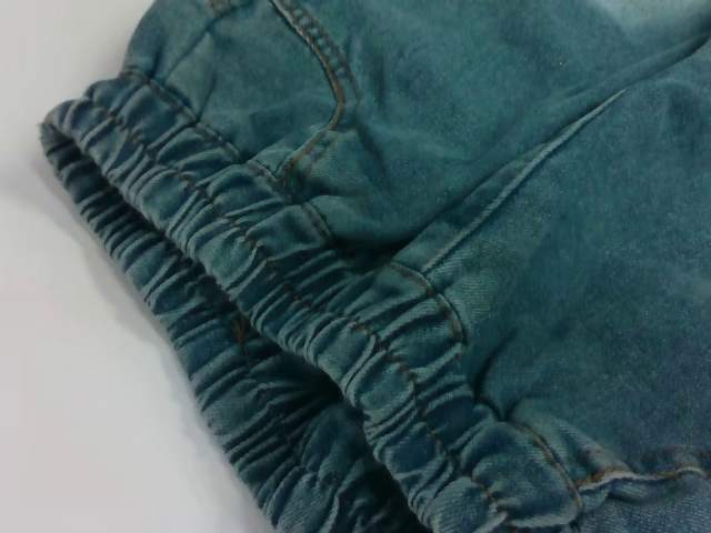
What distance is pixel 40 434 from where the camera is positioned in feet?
0.66

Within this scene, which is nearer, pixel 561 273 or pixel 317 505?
pixel 317 505

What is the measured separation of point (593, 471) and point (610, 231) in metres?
0.09

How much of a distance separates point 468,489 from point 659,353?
8.2 cm

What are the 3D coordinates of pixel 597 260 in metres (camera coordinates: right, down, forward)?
(0.085, -0.003, 0.231)

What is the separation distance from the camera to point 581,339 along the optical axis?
222 mm

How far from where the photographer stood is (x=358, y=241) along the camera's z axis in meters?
0.23

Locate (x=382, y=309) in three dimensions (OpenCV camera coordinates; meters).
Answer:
(0.011, 0.012, 0.206)

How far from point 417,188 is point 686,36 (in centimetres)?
17.0

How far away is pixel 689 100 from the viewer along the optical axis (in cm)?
25.5

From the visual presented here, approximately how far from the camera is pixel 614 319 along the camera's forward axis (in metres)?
0.22

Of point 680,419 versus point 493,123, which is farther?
point 493,123

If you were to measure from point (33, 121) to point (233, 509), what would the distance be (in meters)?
0.16

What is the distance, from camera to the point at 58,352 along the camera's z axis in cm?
21.4

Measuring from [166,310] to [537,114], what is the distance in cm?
15.9

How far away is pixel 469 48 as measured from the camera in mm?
290

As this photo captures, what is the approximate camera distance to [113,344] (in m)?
0.22

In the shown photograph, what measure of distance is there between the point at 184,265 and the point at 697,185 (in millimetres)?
184

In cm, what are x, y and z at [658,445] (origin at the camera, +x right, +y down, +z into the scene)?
(9.3, 5.3, 20.5)

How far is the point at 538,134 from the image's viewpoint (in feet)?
0.84
